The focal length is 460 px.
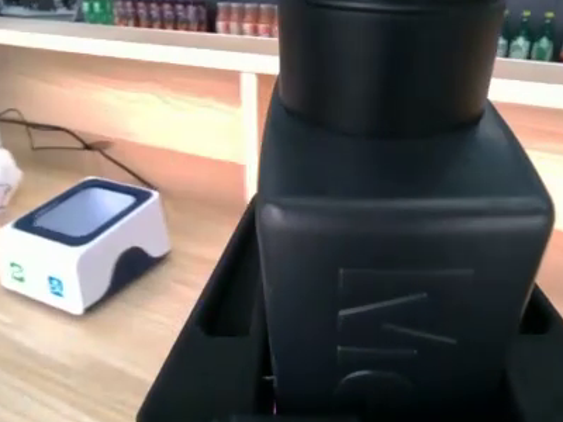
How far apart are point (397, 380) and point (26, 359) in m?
0.361

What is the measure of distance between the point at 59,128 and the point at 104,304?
0.489 m

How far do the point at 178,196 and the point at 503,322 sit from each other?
56.5 centimetres

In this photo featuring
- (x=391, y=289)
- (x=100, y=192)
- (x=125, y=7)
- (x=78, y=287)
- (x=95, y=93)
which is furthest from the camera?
(x=125, y=7)

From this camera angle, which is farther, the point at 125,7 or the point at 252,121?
the point at 125,7

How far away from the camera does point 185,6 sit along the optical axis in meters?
2.250

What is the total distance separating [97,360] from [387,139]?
13.61 inches

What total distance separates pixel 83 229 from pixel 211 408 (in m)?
0.368

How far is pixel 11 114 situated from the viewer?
95.2 cm

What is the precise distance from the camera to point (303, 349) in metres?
0.067

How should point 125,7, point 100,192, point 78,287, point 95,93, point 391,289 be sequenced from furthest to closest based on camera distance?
1. point 125,7
2. point 95,93
3. point 100,192
4. point 78,287
5. point 391,289

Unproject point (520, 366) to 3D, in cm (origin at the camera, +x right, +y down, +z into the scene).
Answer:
(3.9, 2.5, 7.1)

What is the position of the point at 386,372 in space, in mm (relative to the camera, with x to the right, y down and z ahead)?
(16, 24, 68)

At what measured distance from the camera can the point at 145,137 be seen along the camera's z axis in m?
0.784

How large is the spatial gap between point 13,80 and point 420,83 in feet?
3.348

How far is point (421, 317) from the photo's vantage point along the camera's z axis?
0.203 feet

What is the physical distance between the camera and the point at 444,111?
2.45 inches

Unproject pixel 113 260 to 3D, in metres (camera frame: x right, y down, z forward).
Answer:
(-0.141, 0.043, 0.407)

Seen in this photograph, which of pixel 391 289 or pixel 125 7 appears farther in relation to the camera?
pixel 125 7

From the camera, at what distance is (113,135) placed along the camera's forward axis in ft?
2.709

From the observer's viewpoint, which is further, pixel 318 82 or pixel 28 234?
pixel 28 234

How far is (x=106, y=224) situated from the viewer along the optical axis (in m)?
0.407

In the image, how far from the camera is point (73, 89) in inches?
32.69
